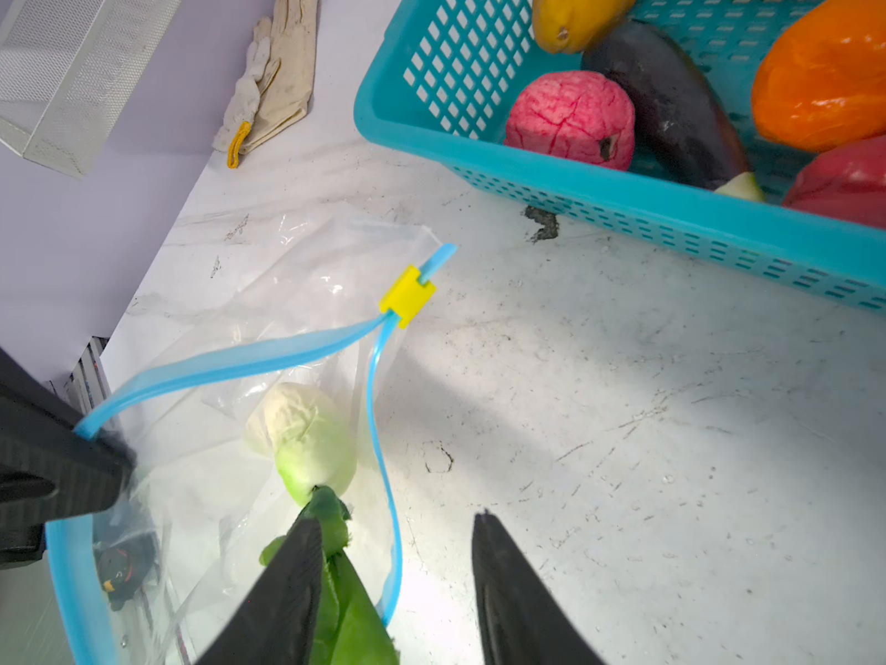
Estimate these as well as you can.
Looking at the gripper, you'd find the teal perforated plastic basket at x=459, y=56 off to the right in this shot.
Decreasing the gripper's distance from the dark eggplant requires a lateral move to the right.
